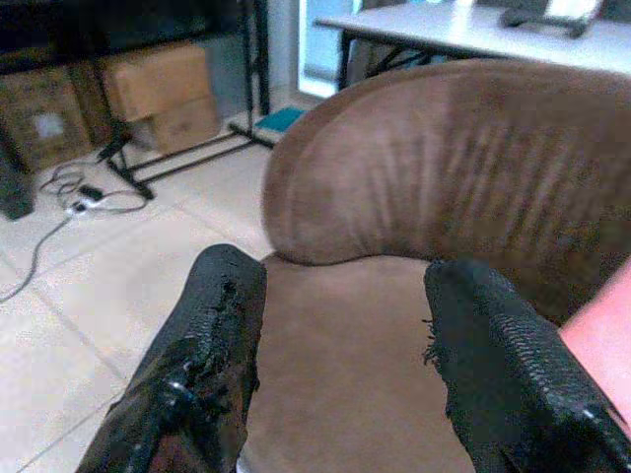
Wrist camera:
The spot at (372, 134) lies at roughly 0.697 meters from the camera.
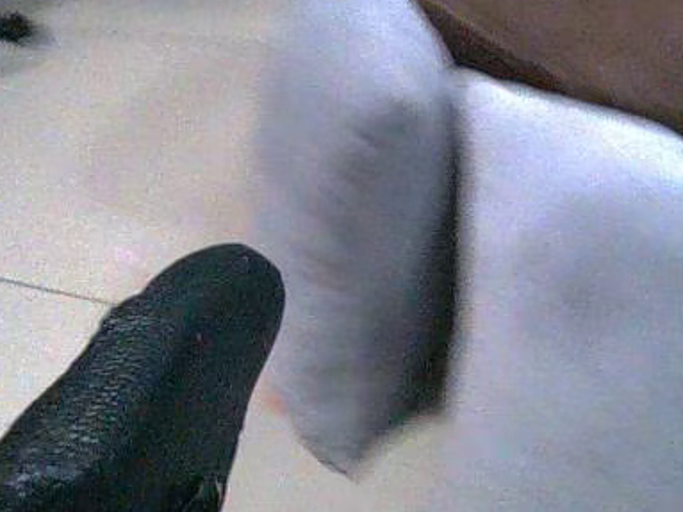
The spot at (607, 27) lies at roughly 0.387 meters from the camera.
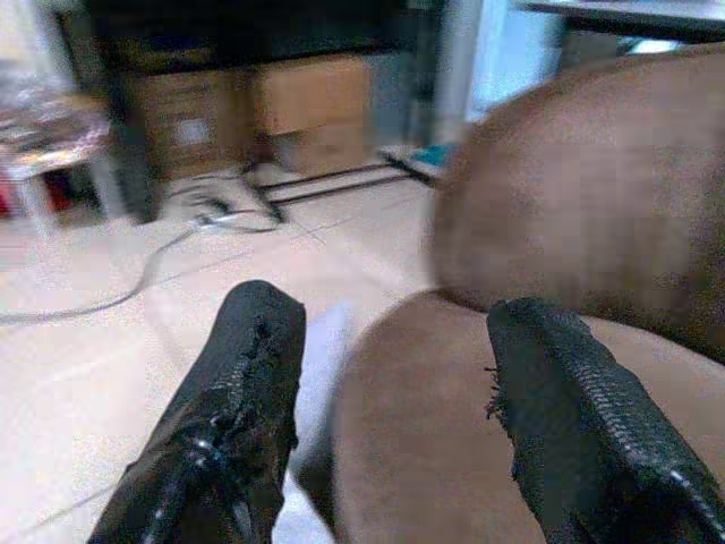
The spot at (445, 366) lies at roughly 0.520 meters from the camera.
